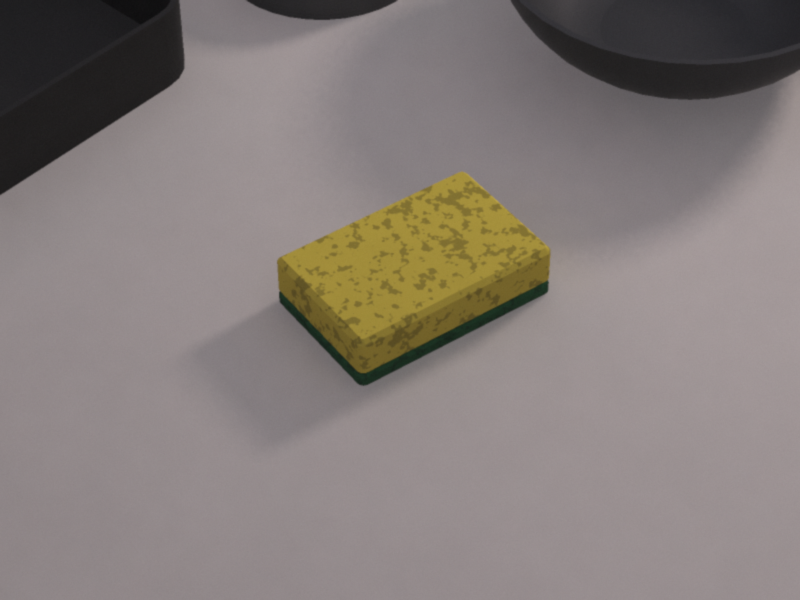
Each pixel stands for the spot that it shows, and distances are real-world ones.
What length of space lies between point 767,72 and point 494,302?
0.16 meters

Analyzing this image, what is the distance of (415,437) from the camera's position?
0.84 meters

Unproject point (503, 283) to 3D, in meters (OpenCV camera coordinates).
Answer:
(0.040, -0.006, 0.877)

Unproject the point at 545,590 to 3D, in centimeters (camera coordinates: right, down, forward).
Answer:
(5.1, 10.2, 79.3)

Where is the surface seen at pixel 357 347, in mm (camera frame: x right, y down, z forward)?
(-16, 18, 849)

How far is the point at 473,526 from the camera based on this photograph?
814mm

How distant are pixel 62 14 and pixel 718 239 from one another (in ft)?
1.05

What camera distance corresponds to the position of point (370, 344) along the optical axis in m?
0.85

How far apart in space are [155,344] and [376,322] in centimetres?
9.1

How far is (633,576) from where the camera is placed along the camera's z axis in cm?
79.7

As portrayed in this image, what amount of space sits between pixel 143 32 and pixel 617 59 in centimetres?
20.2

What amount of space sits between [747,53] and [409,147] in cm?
16.1

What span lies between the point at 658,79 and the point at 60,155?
0.25 metres

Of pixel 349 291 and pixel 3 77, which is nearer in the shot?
pixel 349 291

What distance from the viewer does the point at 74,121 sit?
956mm

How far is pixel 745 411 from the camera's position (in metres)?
0.85

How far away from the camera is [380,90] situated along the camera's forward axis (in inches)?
39.04

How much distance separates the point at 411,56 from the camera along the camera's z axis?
1.01 m

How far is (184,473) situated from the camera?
83.3cm

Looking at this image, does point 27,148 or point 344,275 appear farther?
point 27,148
